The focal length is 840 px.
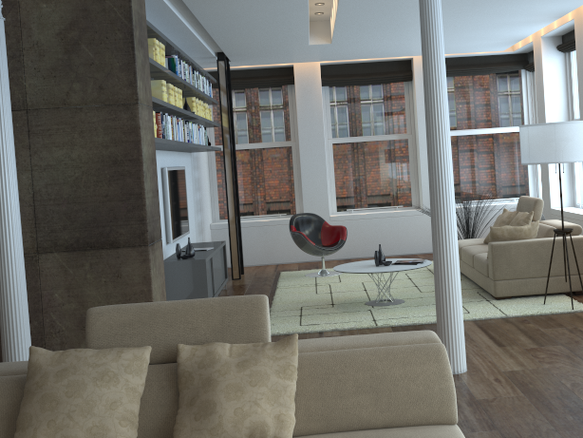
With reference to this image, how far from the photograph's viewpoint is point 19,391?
3650 mm

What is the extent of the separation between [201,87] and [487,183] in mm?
5233

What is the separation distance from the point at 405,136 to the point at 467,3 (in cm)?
487

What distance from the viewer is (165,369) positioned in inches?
144

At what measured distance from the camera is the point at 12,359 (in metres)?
5.81

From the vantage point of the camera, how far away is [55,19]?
5968mm

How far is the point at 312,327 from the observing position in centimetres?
765

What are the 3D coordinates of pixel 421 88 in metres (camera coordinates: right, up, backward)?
(1.97, 1.98, -12.64)

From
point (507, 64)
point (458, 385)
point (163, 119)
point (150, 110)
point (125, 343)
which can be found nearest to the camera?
point (125, 343)

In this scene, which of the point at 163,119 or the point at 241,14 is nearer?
the point at 163,119

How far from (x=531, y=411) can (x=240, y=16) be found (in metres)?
5.07

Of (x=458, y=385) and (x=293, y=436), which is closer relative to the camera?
(x=293, y=436)

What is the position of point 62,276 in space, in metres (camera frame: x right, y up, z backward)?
(-1.60, -0.40, -6.09)

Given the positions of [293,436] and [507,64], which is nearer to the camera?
[293,436]

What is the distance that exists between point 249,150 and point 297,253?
1762 millimetres

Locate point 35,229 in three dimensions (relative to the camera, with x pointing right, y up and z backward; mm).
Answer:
(-1784, -69, -6075)

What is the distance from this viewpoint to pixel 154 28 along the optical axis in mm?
6797

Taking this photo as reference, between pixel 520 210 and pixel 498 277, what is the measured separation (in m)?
1.75

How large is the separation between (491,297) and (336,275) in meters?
2.93

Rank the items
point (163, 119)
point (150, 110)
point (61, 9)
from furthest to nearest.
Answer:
1. point (163, 119)
2. point (150, 110)
3. point (61, 9)

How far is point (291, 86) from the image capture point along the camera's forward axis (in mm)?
13051

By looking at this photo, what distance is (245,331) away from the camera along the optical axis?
3.69 m

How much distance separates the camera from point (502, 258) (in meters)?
8.27
